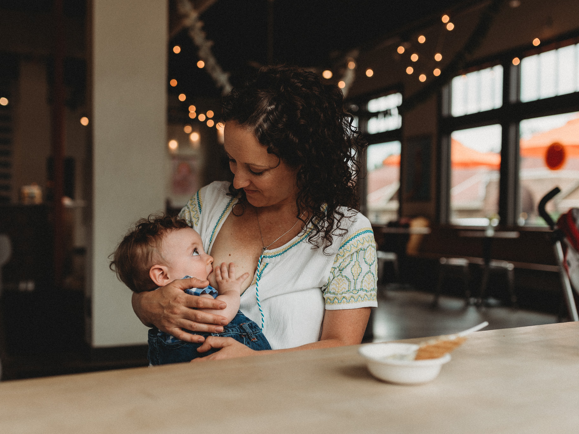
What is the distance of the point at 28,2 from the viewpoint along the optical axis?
937 cm

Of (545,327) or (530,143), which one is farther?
(530,143)

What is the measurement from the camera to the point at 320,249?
4.91 ft

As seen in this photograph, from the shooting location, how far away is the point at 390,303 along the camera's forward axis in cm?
709

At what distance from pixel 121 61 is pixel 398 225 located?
236 inches

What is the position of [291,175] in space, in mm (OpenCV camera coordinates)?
(6, -117, 1494)

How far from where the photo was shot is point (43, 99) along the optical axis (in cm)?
1087

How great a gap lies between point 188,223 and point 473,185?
793 cm

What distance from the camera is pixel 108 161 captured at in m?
4.10

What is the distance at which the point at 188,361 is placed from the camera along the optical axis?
1398 mm

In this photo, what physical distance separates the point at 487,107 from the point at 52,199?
740 cm

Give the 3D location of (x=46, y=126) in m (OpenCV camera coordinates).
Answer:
(-5.04, -1.88, 10.99)

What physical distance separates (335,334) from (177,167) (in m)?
14.6

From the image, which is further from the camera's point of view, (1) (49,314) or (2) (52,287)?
(2) (52,287)

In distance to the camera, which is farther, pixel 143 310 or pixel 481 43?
pixel 481 43

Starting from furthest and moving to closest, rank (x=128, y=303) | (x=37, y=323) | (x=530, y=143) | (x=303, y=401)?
(x=530, y=143)
(x=37, y=323)
(x=128, y=303)
(x=303, y=401)

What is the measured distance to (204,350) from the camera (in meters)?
1.33

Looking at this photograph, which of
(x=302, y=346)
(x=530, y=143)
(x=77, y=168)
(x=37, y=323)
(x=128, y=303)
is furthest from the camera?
(x=77, y=168)

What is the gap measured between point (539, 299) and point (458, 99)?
3.66m

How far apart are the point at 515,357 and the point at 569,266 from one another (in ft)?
6.56

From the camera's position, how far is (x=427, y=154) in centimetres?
941

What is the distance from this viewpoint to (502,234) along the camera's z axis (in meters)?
7.04

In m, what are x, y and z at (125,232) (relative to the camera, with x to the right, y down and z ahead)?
(-1.30, 0.12, 4.19)
